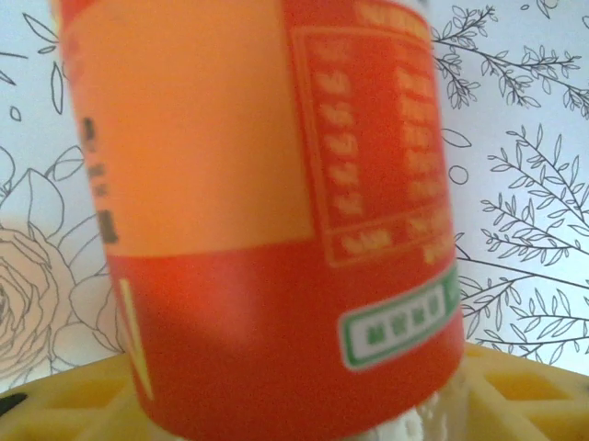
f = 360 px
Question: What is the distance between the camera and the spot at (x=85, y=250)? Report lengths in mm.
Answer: 91 millimeters

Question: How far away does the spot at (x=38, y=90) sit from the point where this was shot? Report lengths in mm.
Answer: 92 millimeters

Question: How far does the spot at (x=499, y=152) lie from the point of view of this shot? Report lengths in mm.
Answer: 108 millimeters

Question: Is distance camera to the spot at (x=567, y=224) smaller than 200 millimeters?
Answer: yes

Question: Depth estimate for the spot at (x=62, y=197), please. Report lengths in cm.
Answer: 9.1 centimeters

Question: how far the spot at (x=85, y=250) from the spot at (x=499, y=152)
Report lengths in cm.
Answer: 12.0 centimeters

